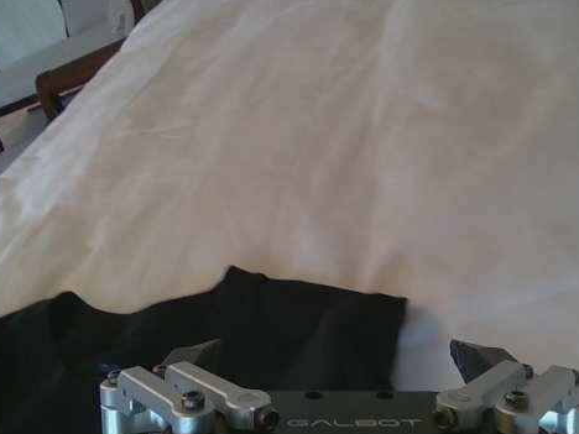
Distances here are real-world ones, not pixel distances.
For the log: distance between the point at (90, 156) and the point at (137, 36)? -> Approx. 61.1 cm
Compare the depth of the point at (486, 265) and the point at (0, 139); which is closer to the camera? -> The point at (486, 265)
Determine whether the point at (90, 156) or the point at (270, 204) is closer to the camera. -> The point at (270, 204)
So how far away from us is the point at (231, 333) in this picture? -> Approx. 30.0 cm
